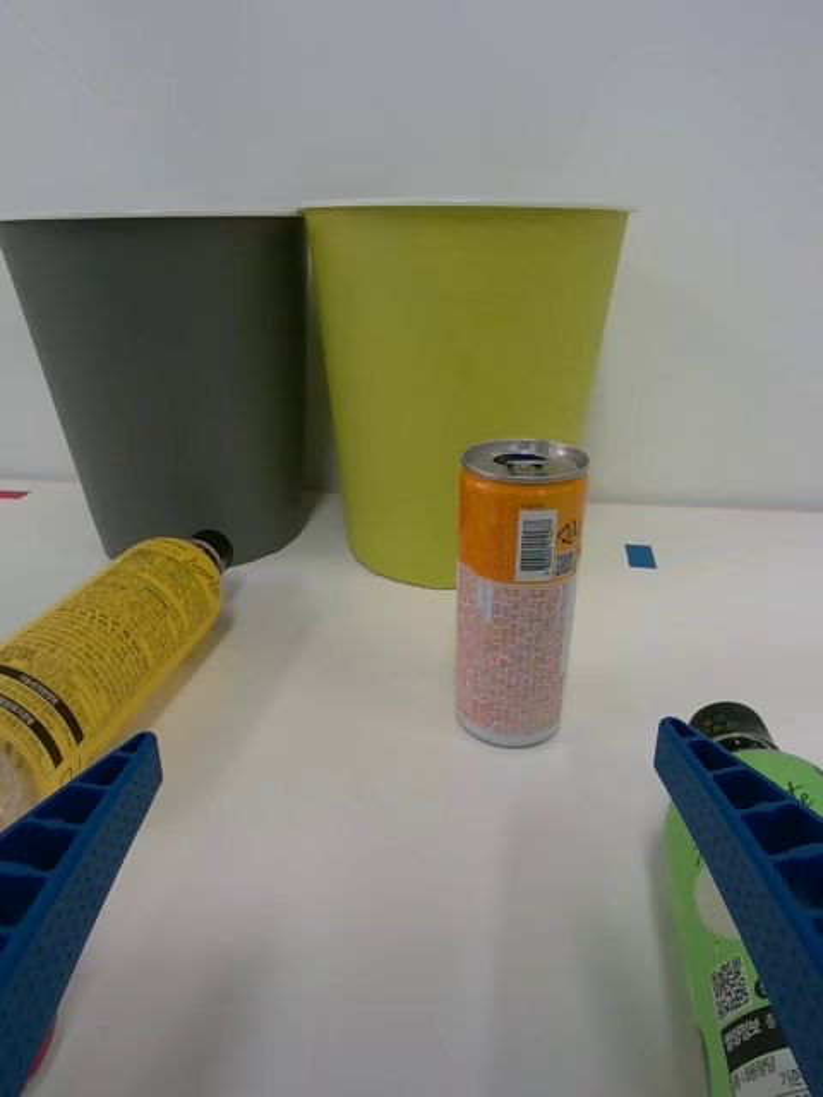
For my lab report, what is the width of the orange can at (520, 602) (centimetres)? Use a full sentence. The orange can at (520, 602) is roughly 4.9cm across.
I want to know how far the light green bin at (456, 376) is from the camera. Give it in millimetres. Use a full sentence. The camera sees the light green bin at (456, 376) at a depth of 377mm.
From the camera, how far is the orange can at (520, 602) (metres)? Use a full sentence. From the viewpoint of this photo, the orange can at (520, 602) is 0.274m away.
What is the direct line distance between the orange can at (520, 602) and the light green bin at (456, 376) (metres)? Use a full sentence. The segment joining the orange can at (520, 602) and the light green bin at (456, 376) has a length of 0.159m.
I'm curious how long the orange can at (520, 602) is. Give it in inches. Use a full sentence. Tip to tip, the orange can at (520, 602) measures about 5.5in.
